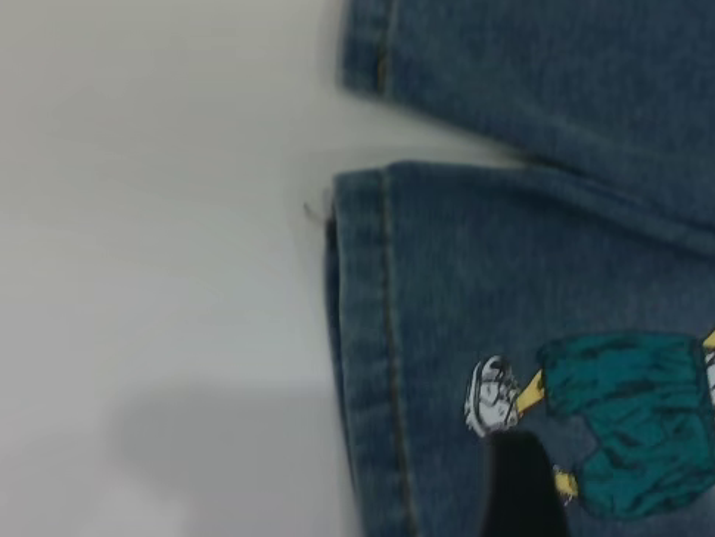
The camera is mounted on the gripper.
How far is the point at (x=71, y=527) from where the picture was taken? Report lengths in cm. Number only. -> 26
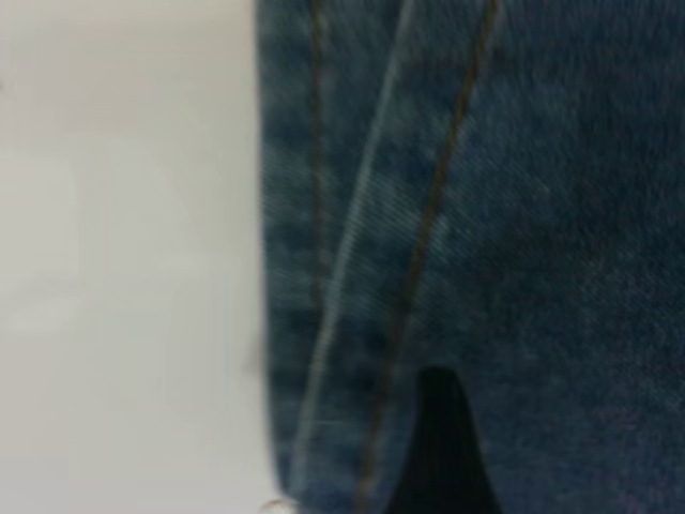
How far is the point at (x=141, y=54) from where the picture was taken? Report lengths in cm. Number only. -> 15
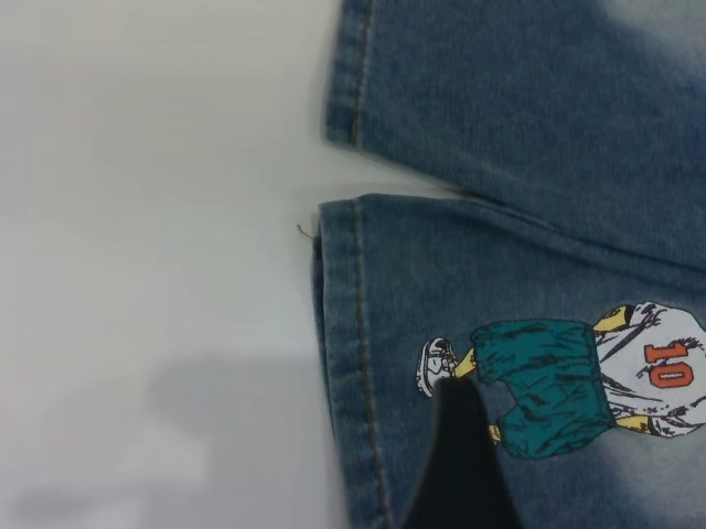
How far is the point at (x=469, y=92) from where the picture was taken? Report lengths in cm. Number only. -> 31
